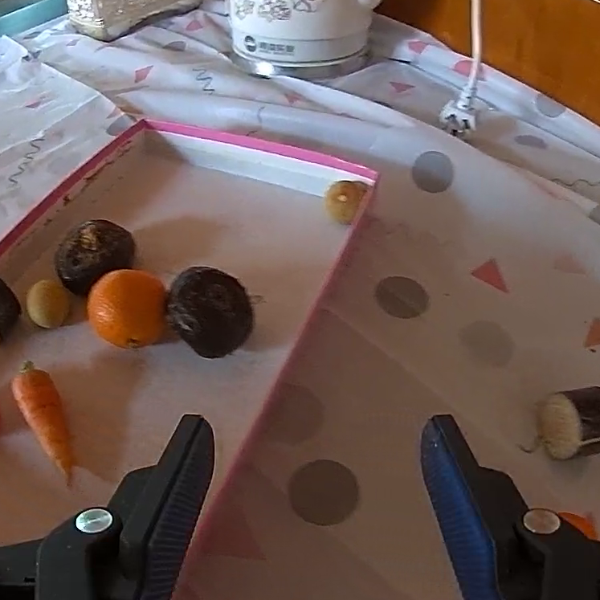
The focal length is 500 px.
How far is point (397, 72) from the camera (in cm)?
47.3
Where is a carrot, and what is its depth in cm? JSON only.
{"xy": [34, 390], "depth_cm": 19.6}
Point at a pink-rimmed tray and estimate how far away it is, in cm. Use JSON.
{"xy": [235, 206], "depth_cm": 31.5}
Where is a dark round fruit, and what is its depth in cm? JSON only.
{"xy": [208, 307], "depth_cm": 22.4}
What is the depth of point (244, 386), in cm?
22.9
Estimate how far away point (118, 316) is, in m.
0.21
